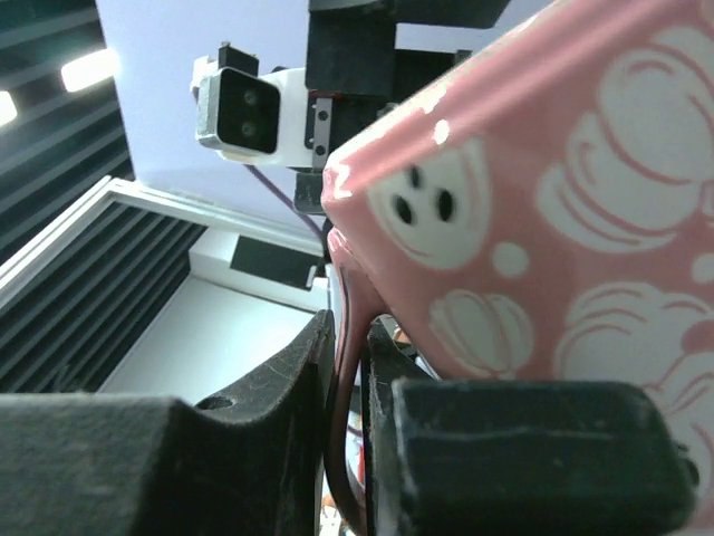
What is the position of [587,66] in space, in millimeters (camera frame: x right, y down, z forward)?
(35, -32, 69)

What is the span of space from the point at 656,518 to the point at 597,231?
58mm

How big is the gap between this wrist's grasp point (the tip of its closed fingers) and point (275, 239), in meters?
0.679

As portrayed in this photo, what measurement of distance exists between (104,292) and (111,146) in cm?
89.7

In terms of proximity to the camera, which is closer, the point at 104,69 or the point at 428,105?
the point at 428,105

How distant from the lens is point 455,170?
0.079 metres

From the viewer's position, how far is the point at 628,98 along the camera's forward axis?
6.9 cm

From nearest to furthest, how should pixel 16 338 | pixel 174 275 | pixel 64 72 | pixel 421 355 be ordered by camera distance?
1. pixel 421 355
2. pixel 64 72
3. pixel 16 338
4. pixel 174 275

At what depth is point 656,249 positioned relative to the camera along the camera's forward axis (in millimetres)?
77

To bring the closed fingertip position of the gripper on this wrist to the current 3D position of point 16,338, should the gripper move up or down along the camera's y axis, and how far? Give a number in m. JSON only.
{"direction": "down", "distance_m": 0.374}

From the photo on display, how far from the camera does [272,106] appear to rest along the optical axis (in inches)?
10.13

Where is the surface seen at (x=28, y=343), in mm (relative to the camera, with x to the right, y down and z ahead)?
(-1788, 416, 2302)

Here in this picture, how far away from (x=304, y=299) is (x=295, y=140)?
3.279m

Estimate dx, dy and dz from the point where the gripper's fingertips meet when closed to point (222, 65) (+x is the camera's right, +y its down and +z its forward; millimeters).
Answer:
(-78, -130, 98)

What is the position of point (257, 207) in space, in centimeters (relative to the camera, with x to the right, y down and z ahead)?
(-19.7, -10.5, 80.0)

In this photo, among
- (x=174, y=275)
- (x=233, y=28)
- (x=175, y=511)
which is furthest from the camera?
(x=174, y=275)

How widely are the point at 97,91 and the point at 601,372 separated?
118.21 inches

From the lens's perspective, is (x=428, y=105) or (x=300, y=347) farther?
(x=300, y=347)

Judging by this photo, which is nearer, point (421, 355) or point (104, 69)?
point (421, 355)

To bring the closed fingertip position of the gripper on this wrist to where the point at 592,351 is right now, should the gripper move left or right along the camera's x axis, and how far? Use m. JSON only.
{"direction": "right", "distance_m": 0.047}

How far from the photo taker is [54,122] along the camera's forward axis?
2.202m

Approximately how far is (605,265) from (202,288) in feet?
11.935

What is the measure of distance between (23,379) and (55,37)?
1738mm

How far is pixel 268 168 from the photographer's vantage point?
2.522 feet

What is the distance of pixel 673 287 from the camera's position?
0.259 ft

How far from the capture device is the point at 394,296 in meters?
0.096

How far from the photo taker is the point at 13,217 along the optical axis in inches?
85.34
